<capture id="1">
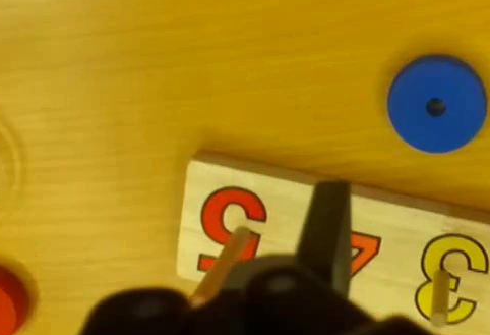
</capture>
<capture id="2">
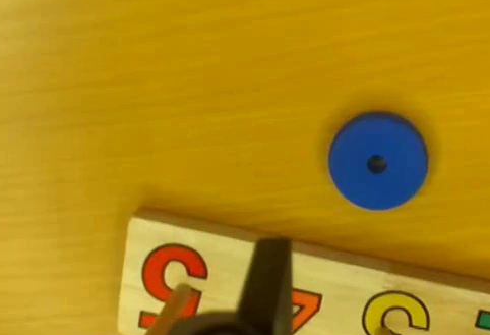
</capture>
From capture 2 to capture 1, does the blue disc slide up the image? yes
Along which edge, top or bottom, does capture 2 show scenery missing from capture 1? top
